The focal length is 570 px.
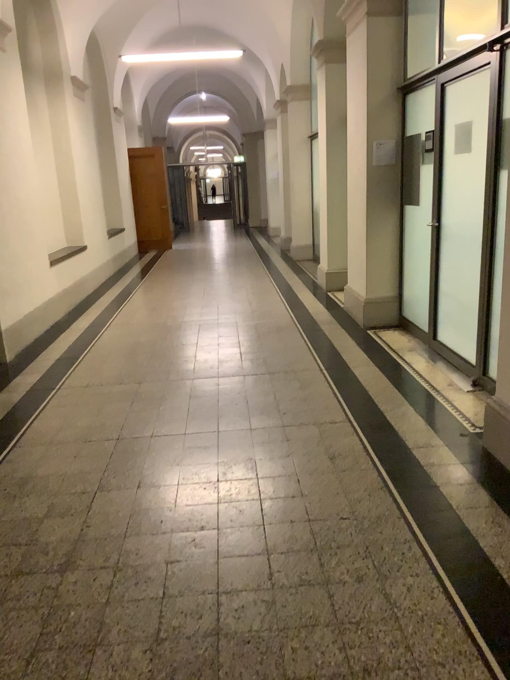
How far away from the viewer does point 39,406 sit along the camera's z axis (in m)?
3.96

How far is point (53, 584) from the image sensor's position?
7.12 ft

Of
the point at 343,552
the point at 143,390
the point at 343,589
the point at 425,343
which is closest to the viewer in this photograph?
the point at 343,589

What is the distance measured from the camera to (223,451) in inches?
125

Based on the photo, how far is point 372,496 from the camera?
104 inches

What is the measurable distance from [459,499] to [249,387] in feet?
6.12

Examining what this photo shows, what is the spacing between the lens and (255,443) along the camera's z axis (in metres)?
3.25

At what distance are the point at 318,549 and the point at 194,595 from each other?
532 mm

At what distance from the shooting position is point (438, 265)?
14.6ft

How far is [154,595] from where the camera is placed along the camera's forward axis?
2080 millimetres

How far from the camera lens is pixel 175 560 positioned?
227 cm

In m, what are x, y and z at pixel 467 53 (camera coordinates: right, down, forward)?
(1.38, -1.86, 3.70)

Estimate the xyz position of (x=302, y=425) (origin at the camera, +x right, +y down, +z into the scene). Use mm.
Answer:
(287, 534, 3477)

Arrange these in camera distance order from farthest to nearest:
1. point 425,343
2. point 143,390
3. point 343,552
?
point 425,343, point 143,390, point 343,552

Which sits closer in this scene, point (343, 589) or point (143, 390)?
point (343, 589)

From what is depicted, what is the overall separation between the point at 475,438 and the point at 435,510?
80 cm

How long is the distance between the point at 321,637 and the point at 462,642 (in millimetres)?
442

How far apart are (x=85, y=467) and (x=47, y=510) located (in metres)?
0.41

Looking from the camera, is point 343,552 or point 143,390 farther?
point 143,390

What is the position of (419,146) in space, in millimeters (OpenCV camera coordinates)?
(1342, -1573, 4648)

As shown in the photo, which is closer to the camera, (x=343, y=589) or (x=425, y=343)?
(x=343, y=589)

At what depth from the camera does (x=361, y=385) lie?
4086 mm

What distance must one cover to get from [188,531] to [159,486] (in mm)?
437
